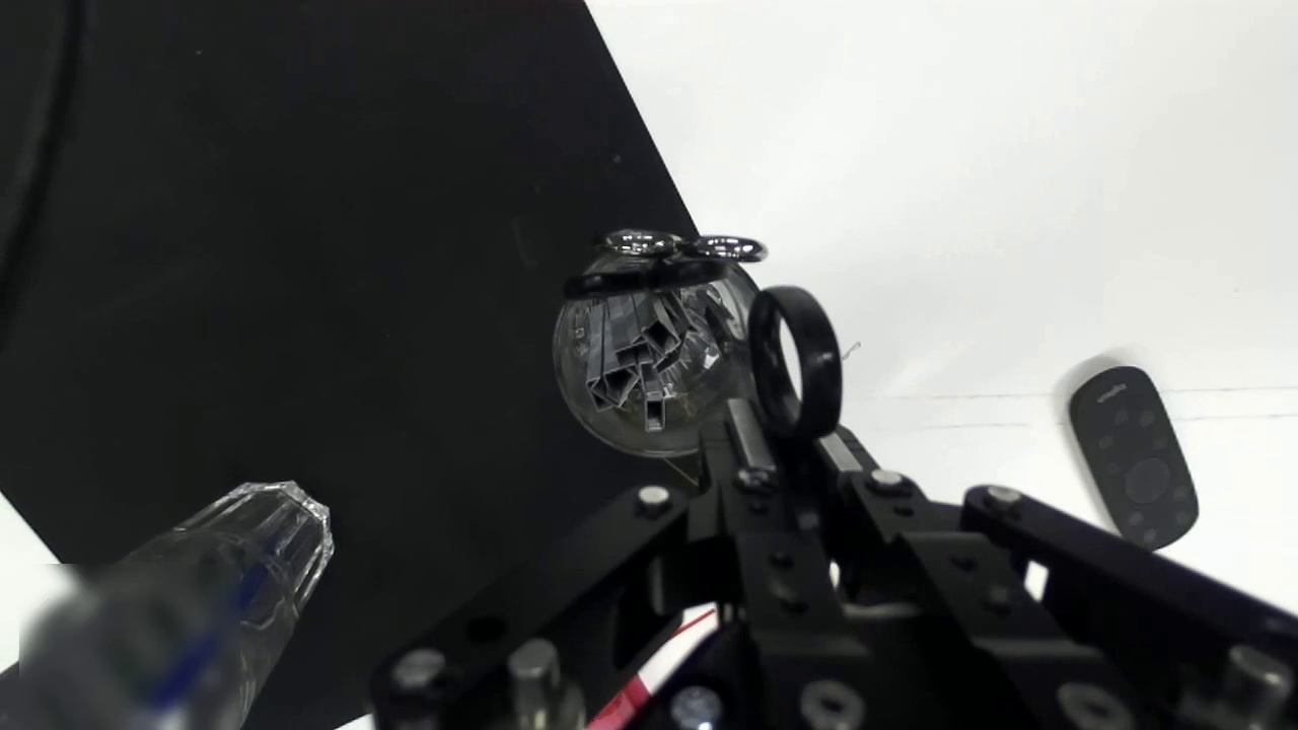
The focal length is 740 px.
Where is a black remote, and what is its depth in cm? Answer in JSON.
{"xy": [1133, 454], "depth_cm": 43.2}
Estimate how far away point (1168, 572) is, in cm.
10.8
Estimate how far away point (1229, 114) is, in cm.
39.4
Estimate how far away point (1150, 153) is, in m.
0.40
